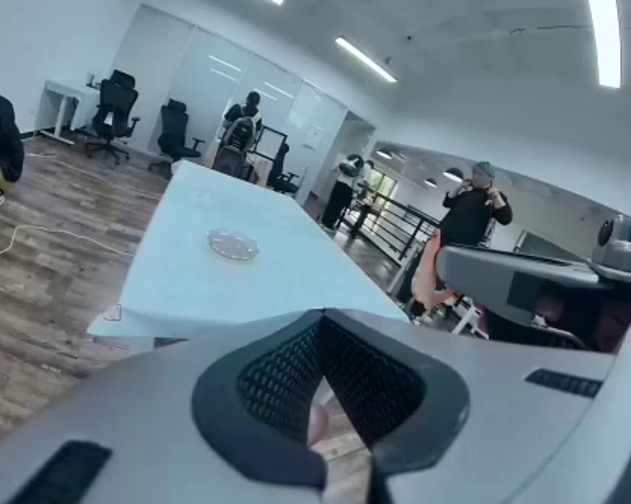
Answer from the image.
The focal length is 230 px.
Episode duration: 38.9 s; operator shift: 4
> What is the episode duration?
38.9 s
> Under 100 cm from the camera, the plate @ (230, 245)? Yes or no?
Yes
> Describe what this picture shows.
A gripper's view of a bright office-like room with a clear round object on a pale table, black swivel chairs by a glass wall, and several people standing in the background.
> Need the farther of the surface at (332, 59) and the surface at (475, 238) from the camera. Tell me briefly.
the surface at (332, 59)
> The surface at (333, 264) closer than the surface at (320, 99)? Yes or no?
Yes
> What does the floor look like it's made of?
wood or wood-look planks
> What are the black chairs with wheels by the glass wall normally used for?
sitting at a desk
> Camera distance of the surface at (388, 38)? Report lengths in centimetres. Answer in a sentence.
Its depth is about 270 cm.
